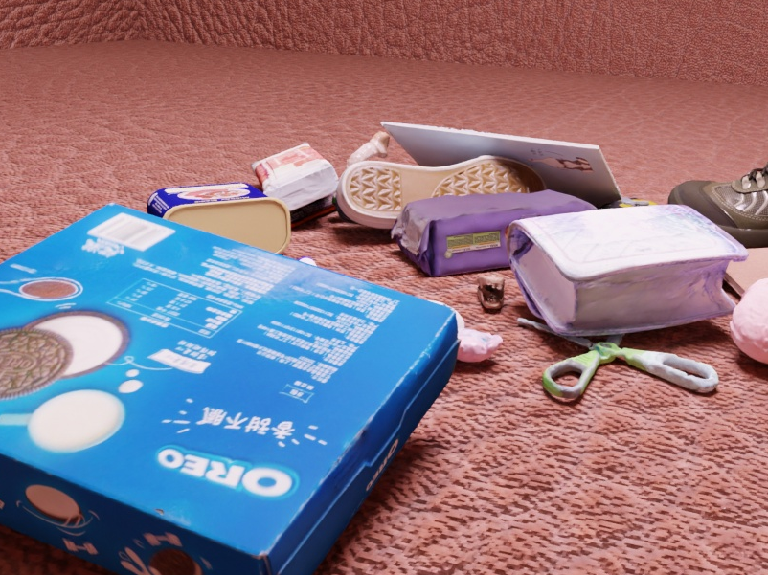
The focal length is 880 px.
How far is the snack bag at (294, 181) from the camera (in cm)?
99.6
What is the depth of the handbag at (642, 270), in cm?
69.5
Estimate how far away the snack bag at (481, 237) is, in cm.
85.6
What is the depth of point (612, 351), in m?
0.62
